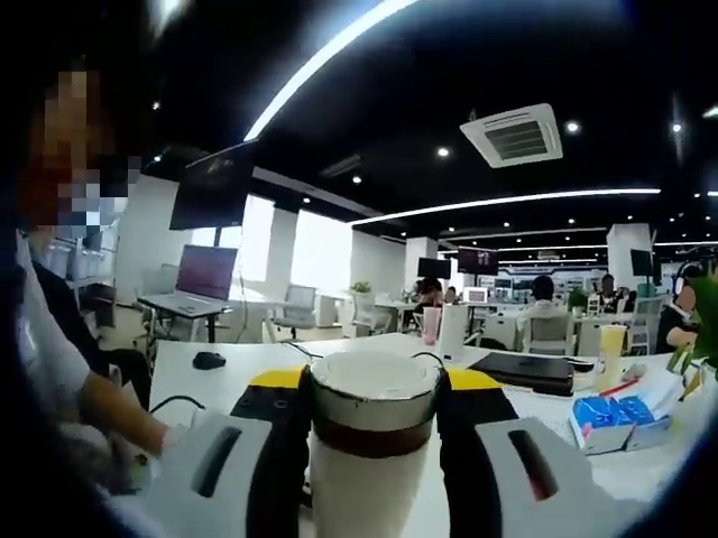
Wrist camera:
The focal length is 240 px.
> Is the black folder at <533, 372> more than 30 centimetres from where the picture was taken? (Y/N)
Y.
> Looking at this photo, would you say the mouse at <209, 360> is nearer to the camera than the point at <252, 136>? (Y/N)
Y.
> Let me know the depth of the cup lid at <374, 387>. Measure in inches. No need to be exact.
Roughly 3 inches.
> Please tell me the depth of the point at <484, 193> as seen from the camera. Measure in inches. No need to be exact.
Roughly 148 inches.
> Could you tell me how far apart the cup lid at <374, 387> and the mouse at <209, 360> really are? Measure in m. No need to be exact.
Roughly 0.60 metres.
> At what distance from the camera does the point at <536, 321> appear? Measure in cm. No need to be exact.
Roughly 164 centimetres.
